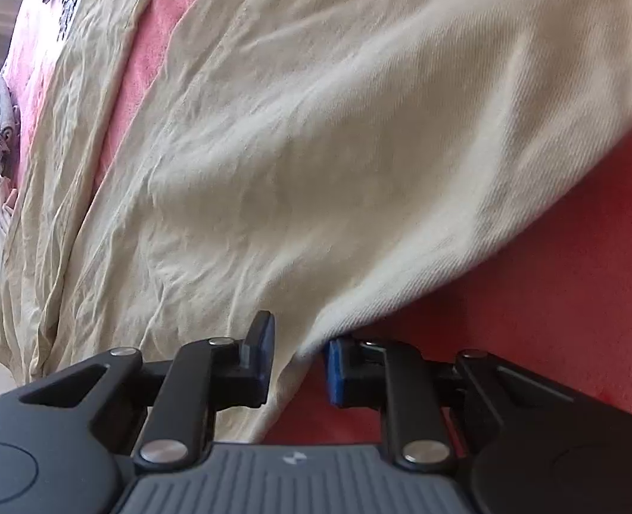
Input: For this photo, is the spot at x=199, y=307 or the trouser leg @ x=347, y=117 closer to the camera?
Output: the trouser leg @ x=347, y=117
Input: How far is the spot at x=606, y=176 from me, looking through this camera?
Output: 3.2 inches
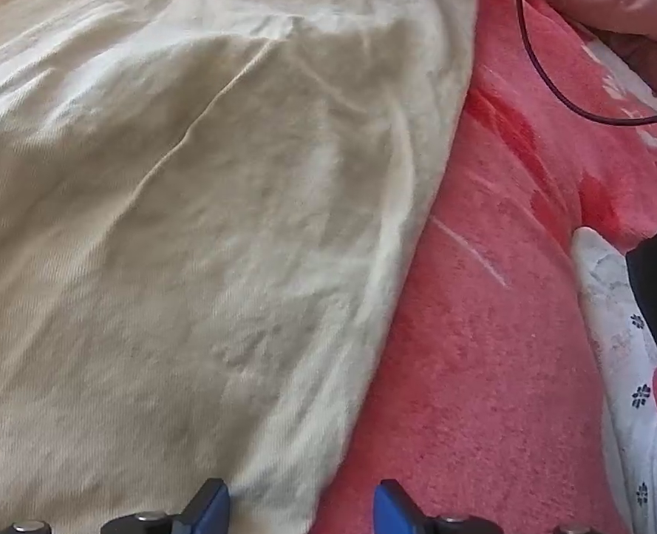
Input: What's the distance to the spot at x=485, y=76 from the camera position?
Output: 13.5 inches
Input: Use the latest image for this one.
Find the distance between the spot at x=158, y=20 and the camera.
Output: 9.1 inches
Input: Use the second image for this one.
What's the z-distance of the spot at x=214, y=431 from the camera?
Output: 6.1 inches
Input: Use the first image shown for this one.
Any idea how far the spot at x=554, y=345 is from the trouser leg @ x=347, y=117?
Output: 3.0 inches
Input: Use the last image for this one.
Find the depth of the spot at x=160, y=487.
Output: 5.5 inches
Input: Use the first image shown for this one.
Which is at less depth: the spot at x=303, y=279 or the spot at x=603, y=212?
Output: the spot at x=603, y=212
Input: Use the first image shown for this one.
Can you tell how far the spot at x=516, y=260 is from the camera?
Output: 3.8 inches
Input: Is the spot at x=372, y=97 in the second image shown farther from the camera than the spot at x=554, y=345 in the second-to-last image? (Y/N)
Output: Y
